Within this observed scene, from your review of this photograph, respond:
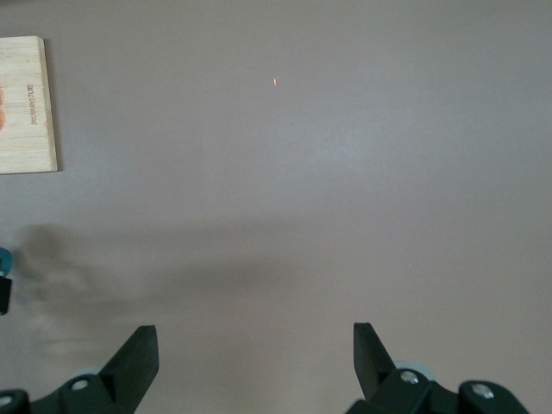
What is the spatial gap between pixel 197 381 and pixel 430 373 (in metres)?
0.447

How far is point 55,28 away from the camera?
0.595 metres

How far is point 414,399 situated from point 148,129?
61.4 centimetres

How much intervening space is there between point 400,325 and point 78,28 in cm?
80.1

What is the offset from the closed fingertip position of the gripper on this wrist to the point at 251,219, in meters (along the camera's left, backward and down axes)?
(0.038, -0.452, -0.039)

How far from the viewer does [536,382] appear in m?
0.625

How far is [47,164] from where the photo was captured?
605mm

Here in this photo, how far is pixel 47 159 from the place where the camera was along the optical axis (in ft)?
1.981

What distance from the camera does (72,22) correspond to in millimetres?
592

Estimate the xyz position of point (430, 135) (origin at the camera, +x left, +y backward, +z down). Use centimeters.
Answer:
(-27.0, -58.9, -12.9)

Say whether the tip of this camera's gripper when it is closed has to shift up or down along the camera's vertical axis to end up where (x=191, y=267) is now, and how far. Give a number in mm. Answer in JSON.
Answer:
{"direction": "down", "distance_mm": 52}

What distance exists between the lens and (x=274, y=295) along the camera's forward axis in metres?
0.628

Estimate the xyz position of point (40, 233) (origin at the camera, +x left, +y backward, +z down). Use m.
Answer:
(0.455, -0.634, 0.048)

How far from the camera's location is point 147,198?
620mm

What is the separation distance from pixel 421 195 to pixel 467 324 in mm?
260

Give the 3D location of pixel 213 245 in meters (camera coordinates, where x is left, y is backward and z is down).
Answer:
(0.121, -0.623, 0.069)

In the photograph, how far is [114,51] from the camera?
1.952 ft

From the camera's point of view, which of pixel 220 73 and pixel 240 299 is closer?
pixel 220 73

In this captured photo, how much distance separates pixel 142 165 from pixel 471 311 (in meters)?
0.668

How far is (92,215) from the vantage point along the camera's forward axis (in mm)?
627

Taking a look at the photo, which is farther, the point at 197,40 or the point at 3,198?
the point at 3,198

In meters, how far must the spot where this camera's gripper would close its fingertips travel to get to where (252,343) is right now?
0.518

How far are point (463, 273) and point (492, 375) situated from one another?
20.8cm

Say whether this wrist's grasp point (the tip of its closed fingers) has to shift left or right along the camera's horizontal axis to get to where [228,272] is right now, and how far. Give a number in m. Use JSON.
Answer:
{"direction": "left", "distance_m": 0.082}
